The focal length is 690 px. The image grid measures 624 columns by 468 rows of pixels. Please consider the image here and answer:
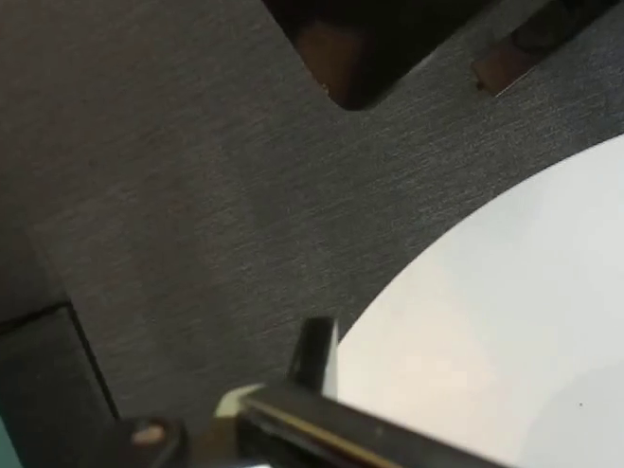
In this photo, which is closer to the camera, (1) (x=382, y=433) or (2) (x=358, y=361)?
(1) (x=382, y=433)

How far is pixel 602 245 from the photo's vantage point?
0.463 meters

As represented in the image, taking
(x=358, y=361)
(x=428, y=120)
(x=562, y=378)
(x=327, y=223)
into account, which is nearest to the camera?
(x=562, y=378)

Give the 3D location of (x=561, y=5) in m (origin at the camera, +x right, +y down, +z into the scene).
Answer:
(0.380, -0.350, 1.029)

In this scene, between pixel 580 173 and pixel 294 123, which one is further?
pixel 294 123

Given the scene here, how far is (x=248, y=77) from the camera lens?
139.0cm

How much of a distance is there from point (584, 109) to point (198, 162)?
0.776 metres

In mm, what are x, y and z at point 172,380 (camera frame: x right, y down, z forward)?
(-308, 329, 1602)

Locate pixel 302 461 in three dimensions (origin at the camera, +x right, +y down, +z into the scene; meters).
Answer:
(-0.001, 0.033, 0.102)

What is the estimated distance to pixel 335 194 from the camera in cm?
133.9

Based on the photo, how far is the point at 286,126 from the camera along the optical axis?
1.366 meters

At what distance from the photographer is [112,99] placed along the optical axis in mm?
1550

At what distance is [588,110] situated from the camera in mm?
1109

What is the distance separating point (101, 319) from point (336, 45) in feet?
4.458

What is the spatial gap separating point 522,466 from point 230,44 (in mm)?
1079

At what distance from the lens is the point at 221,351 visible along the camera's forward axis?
152.4cm

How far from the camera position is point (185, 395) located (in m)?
1.592

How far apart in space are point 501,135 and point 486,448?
74.8cm

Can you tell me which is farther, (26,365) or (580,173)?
(26,365)

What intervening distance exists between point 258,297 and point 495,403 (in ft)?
3.151

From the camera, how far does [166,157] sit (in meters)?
1.513

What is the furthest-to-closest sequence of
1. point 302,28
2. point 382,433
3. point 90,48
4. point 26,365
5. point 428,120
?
1. point 26,365
2. point 90,48
3. point 428,120
4. point 302,28
5. point 382,433

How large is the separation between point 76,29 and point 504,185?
3.211ft
